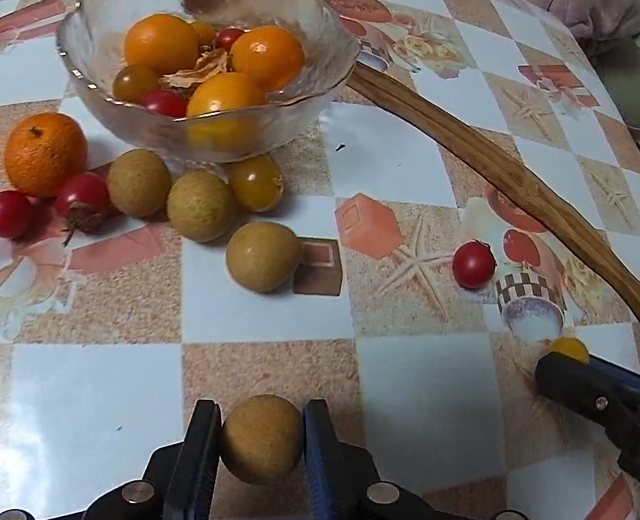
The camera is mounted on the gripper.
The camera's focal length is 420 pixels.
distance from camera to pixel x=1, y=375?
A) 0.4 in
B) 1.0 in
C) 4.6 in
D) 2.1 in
C
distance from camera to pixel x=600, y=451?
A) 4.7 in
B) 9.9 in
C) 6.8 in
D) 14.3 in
C
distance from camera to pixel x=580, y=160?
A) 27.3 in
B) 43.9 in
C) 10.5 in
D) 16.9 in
C
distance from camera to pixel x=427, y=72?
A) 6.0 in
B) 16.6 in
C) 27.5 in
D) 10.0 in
D
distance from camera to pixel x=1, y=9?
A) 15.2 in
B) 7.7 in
B
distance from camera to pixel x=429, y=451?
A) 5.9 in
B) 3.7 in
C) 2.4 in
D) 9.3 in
A
